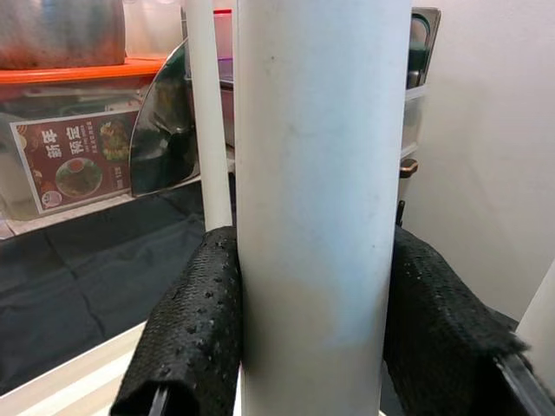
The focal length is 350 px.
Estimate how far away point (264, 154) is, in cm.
6.6
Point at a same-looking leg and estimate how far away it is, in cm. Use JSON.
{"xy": [321, 173], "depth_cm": 6.3}
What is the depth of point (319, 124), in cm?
6.2
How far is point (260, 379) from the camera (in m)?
0.078
